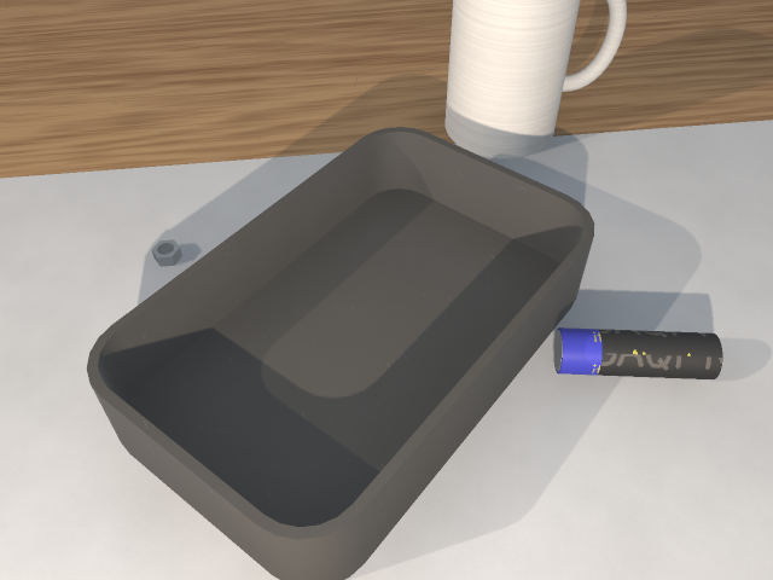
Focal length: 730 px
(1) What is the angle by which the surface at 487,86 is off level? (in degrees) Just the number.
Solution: 90
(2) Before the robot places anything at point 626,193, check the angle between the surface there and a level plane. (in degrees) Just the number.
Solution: 0
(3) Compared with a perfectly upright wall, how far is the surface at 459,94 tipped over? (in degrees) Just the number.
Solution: 0
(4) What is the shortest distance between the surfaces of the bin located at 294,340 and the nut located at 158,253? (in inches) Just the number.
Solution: 1.8
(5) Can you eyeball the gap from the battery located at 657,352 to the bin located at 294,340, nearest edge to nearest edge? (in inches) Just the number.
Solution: 0.2
